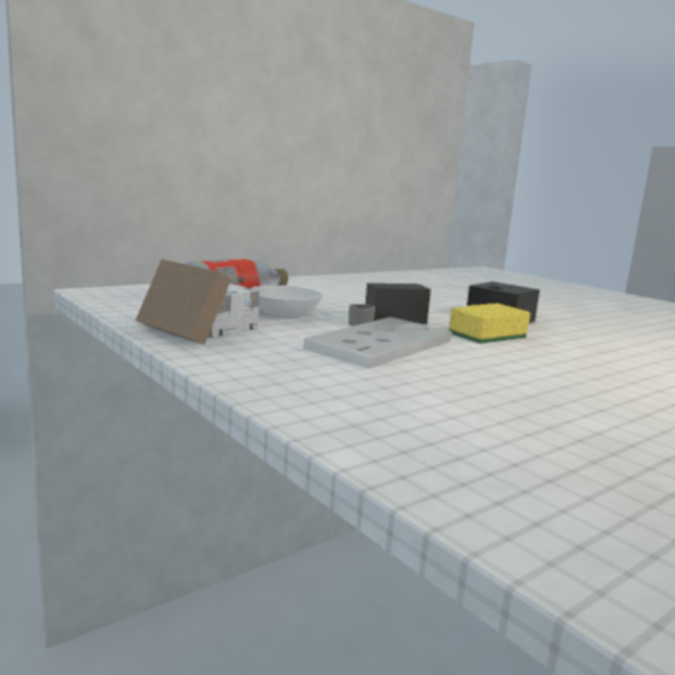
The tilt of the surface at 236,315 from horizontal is 90 deg.
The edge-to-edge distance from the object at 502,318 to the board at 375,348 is 2.9 centimeters.
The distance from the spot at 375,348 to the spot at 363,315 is 15.5 centimeters.
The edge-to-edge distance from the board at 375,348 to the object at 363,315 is 1.5 centimeters.
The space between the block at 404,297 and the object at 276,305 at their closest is 6.2 centimeters.
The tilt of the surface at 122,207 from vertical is 0 deg.
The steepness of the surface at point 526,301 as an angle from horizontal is 90 deg.
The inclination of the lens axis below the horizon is 15 deg.
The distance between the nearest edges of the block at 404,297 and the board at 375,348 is 1.2 centimeters.
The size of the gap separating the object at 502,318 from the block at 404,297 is 4.7 centimeters.
